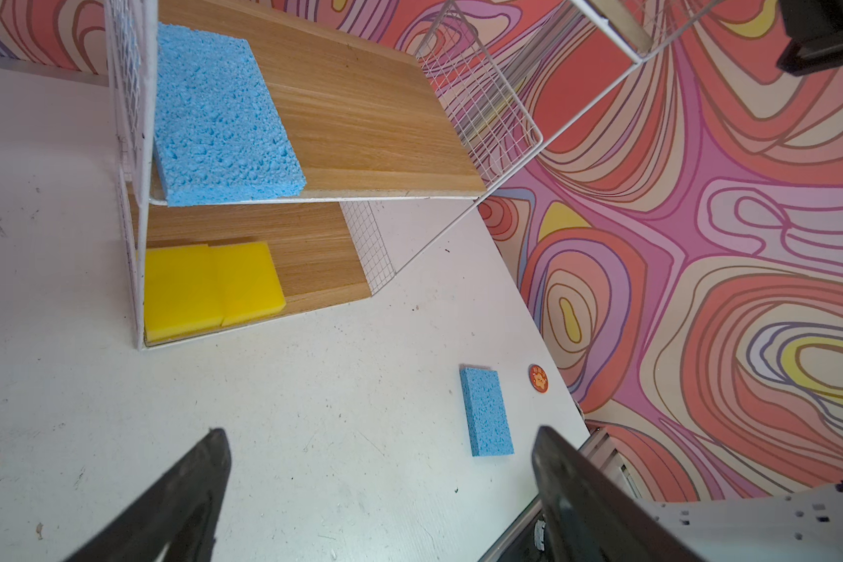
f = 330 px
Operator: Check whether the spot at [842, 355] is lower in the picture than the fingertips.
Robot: no
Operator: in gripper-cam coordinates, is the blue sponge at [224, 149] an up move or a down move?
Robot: up
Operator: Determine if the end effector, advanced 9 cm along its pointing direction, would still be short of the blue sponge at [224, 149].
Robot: yes
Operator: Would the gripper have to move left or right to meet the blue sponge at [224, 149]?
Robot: left
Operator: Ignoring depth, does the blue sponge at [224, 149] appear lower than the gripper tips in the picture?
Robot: no
